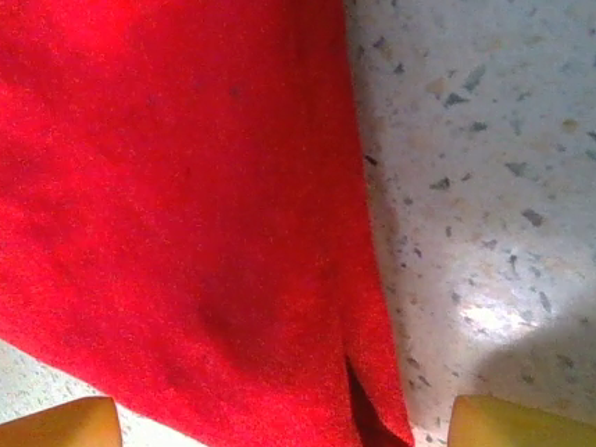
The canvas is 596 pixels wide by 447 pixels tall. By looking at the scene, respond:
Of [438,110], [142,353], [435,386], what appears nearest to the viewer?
[438,110]

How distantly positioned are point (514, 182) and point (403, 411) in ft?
0.169

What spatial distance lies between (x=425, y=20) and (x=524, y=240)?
1.35 inches

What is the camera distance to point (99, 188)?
130 mm

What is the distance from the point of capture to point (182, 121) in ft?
0.340

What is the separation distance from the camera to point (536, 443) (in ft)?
0.240

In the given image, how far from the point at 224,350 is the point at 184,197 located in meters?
0.037

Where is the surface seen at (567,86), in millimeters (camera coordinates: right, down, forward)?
(33, -17, 68)

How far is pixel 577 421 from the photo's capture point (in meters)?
0.086

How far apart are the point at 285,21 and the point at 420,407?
74 millimetres

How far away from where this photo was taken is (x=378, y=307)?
9.9 cm

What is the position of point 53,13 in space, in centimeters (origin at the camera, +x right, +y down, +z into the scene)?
(-5.2, -4.5, 11.3)

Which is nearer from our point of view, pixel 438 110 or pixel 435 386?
pixel 438 110

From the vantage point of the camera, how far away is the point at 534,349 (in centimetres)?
8.5

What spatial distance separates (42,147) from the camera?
138mm

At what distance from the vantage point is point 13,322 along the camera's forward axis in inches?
7.63

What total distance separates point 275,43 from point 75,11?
0.049 meters

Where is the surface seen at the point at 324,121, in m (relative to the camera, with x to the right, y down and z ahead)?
(0.004, -0.017, 0.090)

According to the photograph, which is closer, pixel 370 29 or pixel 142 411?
pixel 370 29

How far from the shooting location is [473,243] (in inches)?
3.33

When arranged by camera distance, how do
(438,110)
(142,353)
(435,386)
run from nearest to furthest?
(438,110) < (435,386) < (142,353)

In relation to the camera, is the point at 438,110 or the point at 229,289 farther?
the point at 229,289
